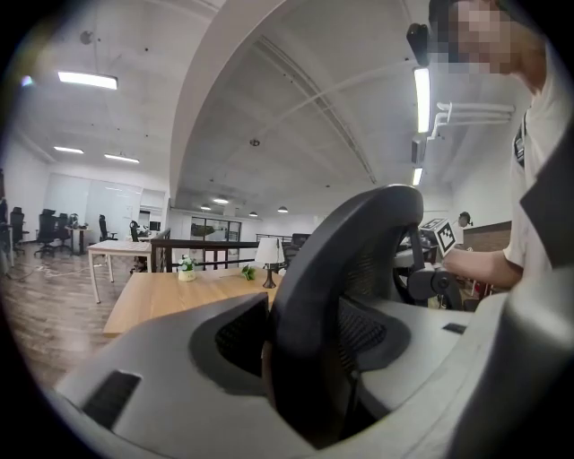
Between the surface at (257, 121) and the surface at (227, 177), the one closer to the camera is the surface at (257, 121).
The depth of the surface at (188, 160) is 3.65 m.
The direct distance between the surface at (249, 132) and the surface at (188, 160) works out to 2.62 m.
The distance from the camera to the surface at (256, 150) is 3.47 m.
In this image, the depth of the surface at (259, 177) is roughly 5.11 m.
The camera is separated from the surface at (249, 132) by 2.75 m.
In camera coordinates, the surface at (204, 125) has a depth of 2.33 m.
